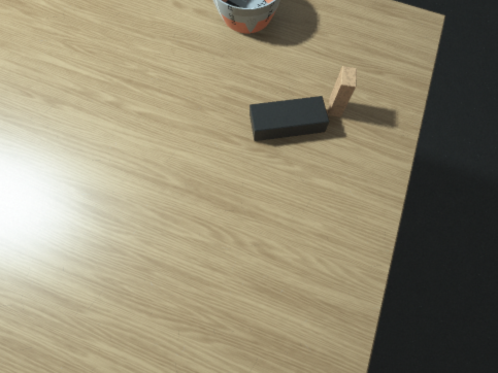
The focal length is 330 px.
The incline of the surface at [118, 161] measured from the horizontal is 0°.
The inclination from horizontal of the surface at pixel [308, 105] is 0°.
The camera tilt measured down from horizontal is 71°.
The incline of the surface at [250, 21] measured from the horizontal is 75°.
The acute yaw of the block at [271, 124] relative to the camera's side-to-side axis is 9°.
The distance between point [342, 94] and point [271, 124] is 9 cm.
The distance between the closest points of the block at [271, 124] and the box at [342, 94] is 1 cm.
